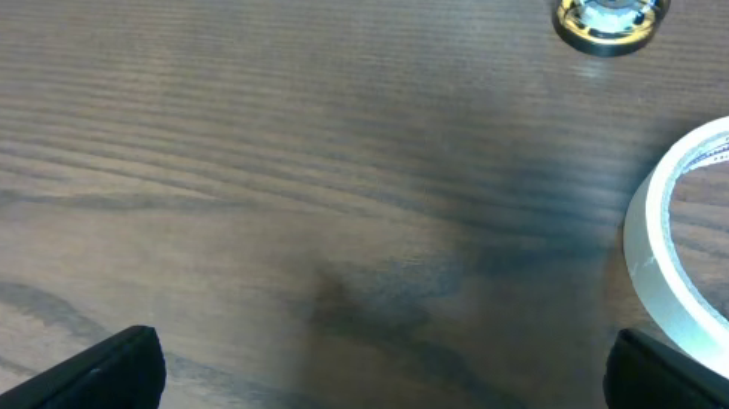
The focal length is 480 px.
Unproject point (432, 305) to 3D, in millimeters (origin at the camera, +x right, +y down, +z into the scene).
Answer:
(25, 37, 178)

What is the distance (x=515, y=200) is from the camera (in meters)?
0.189

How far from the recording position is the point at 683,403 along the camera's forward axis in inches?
2.83

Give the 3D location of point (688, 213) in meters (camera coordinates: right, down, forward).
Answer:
(0.121, 0.003, 0.175)

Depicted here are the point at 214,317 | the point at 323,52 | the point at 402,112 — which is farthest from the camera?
the point at 323,52

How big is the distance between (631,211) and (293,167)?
134 mm

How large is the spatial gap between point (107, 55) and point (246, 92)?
0.287ft

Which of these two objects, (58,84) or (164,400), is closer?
(164,400)

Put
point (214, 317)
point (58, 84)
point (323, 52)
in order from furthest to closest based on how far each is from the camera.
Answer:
point (58, 84) → point (323, 52) → point (214, 317)

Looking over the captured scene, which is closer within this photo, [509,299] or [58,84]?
[509,299]

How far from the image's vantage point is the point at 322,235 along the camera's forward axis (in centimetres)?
19.6

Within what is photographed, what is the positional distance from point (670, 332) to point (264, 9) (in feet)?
0.760

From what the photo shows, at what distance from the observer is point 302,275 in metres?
0.191

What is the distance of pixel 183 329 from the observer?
0.190 metres

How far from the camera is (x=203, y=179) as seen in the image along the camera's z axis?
0.216m

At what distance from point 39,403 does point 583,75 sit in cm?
21.4

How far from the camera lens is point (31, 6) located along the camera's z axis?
0.283 meters

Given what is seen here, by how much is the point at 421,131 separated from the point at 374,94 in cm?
3.0

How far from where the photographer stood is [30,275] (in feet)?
0.691

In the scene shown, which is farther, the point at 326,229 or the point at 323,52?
the point at 323,52

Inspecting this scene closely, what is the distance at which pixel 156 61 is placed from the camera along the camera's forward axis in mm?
249

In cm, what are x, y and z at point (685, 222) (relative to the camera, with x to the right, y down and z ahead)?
(11.9, 0.7, 17.4)

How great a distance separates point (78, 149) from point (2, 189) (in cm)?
3.9
